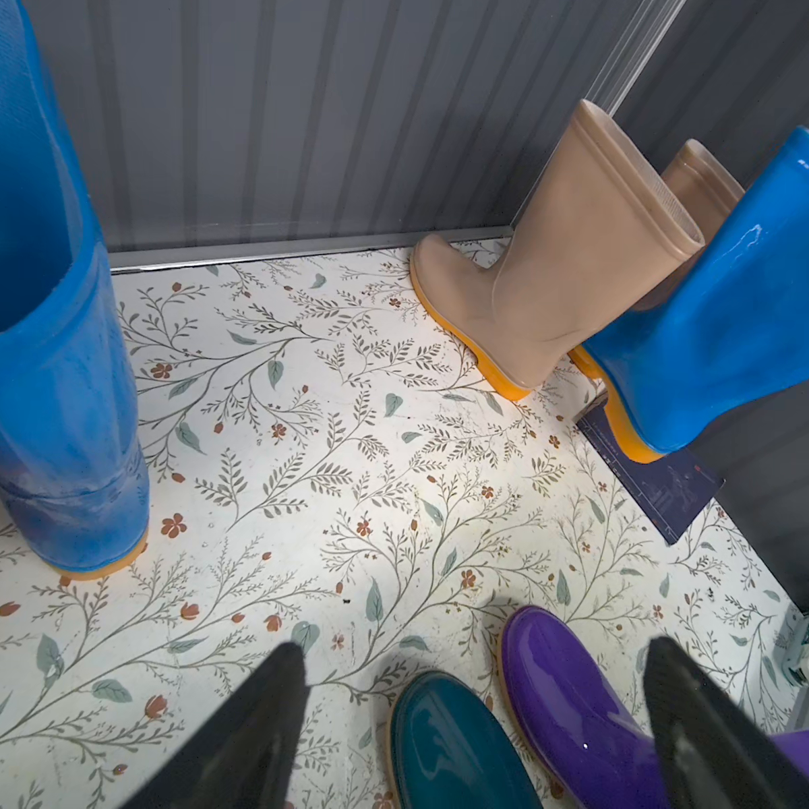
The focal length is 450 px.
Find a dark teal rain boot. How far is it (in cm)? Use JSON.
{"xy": [456, 765], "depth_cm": 29.8}
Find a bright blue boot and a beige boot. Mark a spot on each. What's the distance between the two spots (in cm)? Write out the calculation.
Bright blue boot: pixel (766, 315), depth ≈ 38.0 cm
Beige boot: pixel (605, 234), depth ≈ 40.7 cm
Offset across the image ≈ 14.7 cm
Depth offset = 40.7 - 38.0 = 2.7 cm
Distance = √(offset across the image² + depth offset²) = √(14.7² + 2.7²) = 14.9 cm
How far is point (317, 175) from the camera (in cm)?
51.6
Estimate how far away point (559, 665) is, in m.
0.37
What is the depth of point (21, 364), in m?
0.12
